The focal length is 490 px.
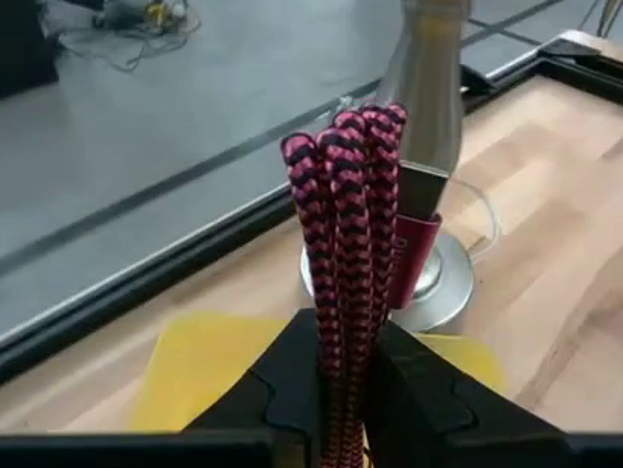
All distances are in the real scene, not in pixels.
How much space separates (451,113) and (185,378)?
0.21 m

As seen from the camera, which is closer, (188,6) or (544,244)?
(544,244)

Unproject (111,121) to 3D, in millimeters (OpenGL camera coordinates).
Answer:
(-924, 521, -2255)

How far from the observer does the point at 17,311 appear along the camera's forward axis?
1460 millimetres

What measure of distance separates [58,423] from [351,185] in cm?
30.5

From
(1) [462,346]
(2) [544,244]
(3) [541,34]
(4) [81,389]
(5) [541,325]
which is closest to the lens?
(1) [462,346]

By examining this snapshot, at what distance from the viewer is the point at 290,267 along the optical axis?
0.40 meters

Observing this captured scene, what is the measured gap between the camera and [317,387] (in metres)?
0.07

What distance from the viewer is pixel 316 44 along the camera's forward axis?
2.88m

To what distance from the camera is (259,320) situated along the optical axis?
0.916 ft

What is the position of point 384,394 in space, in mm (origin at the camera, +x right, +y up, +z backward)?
(11, -25, -76)

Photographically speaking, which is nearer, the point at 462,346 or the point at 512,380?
the point at 462,346

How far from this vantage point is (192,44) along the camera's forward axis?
2861 mm

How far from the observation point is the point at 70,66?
2.64 meters

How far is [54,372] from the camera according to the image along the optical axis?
323 mm

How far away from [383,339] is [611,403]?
307 millimetres

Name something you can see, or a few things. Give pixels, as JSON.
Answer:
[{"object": "folded pink cable", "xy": [346, 256]}]

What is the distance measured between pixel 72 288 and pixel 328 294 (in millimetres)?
1646
